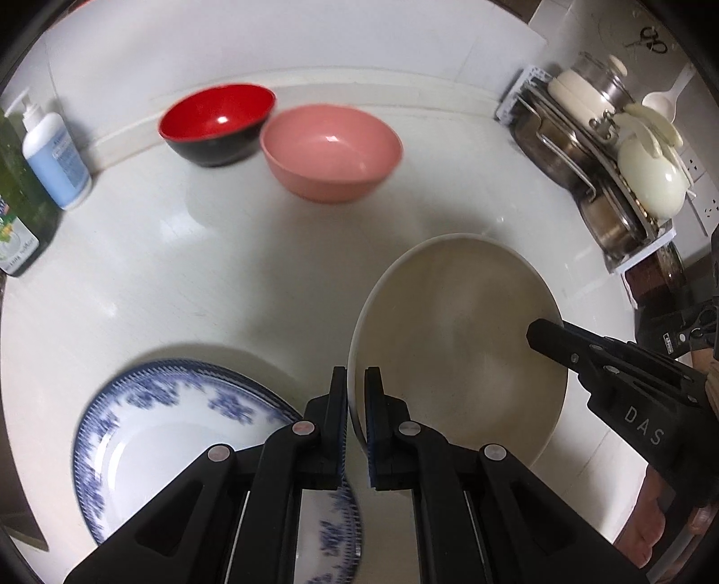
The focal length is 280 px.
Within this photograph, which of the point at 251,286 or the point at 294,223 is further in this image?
the point at 294,223

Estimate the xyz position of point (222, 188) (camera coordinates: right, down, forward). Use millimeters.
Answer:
(-130, -113, 230)

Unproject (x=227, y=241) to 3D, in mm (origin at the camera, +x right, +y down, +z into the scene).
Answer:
(-109, -54, 211)

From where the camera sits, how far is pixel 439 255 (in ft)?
0.436

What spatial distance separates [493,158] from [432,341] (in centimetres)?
36.7

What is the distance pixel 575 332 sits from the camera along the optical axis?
10.7 centimetres

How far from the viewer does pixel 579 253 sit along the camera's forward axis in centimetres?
32.4

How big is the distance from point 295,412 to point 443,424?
0.086 meters

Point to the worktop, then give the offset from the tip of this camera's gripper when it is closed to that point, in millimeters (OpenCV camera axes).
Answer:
[188, 252], offset (-141, -80, 69)

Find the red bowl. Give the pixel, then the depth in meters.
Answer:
(218, 124), 0.232 meters

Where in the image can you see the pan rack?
(615, 180)

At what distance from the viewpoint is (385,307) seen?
12.6cm

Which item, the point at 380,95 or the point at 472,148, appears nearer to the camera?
the point at 380,95

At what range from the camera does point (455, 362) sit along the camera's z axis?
15.3cm

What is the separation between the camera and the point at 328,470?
6.5cm

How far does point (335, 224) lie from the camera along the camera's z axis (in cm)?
23.8

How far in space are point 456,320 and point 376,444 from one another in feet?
0.335

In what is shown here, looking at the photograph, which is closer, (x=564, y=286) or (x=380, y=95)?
(x=564, y=286)

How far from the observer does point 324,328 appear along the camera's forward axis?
202 mm

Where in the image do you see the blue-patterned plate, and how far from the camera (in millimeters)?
(179,431), 142 millimeters

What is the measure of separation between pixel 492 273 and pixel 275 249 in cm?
16.4
